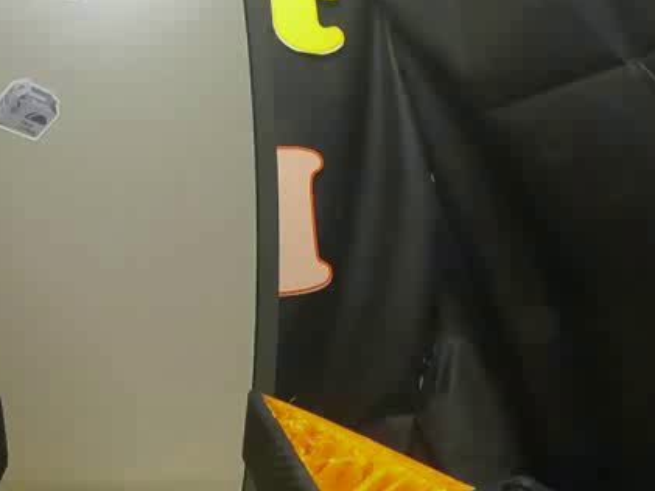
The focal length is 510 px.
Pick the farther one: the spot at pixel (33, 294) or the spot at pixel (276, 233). the spot at pixel (276, 233)
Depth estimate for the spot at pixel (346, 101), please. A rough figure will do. 97 centimetres
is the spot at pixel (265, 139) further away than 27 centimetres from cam yes
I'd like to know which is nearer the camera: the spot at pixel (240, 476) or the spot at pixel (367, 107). the spot at pixel (240, 476)
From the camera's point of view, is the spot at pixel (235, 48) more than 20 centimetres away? yes
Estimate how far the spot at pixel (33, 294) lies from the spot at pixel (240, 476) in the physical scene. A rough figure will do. 23 centimetres
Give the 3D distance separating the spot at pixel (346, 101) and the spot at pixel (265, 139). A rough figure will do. 66 centimetres
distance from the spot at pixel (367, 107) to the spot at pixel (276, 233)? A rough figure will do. 70 centimetres
